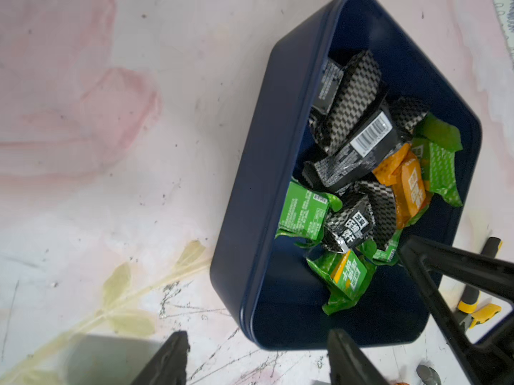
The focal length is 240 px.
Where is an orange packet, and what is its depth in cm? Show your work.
Position in the image: (386, 170)
Endpoints: (379, 182), (409, 150)
Size in pixels = √((409 - 379)² + (182 - 150)²) = 44 px
True size ≈ 3.6 cm
Depth = focal length · true size / size in pixels = 240 · 3.6 / 44 = 19.6 cm
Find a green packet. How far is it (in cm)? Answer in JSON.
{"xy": [345, 273], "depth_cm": 20.1}
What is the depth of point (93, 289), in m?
0.14
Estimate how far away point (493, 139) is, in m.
0.35
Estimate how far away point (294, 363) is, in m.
0.23
